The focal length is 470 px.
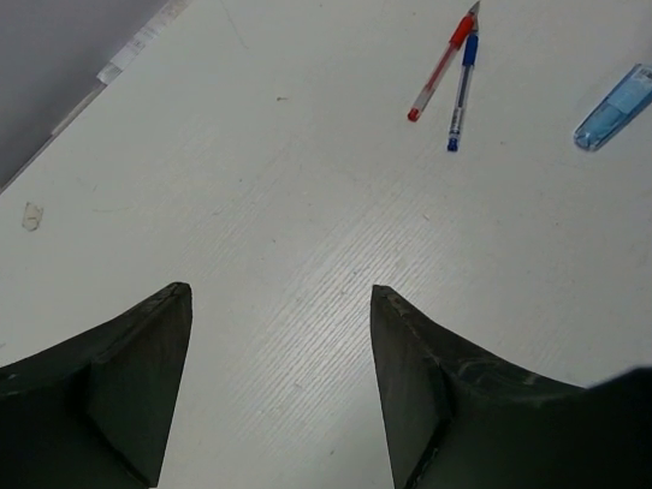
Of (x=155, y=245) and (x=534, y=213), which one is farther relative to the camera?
(x=155, y=245)

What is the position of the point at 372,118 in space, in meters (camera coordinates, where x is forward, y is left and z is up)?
(0.423, -0.041, 0.112)

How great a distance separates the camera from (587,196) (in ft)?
1.227

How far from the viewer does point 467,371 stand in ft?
0.264

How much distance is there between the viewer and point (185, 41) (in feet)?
1.589

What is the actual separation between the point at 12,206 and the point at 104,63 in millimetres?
183

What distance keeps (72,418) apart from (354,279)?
0.313m

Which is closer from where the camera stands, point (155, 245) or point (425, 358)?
point (425, 358)

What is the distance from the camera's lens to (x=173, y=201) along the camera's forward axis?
424mm

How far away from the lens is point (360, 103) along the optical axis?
0.429 m

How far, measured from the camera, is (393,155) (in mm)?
408

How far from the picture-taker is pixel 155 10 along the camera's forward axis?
1.688 ft

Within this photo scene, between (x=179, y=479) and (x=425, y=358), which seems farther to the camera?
(x=179, y=479)

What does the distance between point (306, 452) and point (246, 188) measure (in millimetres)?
223

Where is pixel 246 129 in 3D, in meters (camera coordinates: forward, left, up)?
(0.438, 0.075, 0.108)

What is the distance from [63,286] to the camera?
412 millimetres

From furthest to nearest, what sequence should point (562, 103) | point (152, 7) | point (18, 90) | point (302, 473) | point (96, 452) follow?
point (152, 7)
point (18, 90)
point (562, 103)
point (302, 473)
point (96, 452)

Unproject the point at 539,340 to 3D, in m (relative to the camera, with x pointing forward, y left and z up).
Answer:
(0.346, -0.152, -0.069)

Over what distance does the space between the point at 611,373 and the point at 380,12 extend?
0.366m

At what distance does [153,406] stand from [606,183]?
14.95 inches

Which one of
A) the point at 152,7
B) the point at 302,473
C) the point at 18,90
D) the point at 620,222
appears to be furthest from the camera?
the point at 152,7

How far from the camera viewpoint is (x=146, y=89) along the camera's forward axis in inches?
18.56

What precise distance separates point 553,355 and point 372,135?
0.736 ft
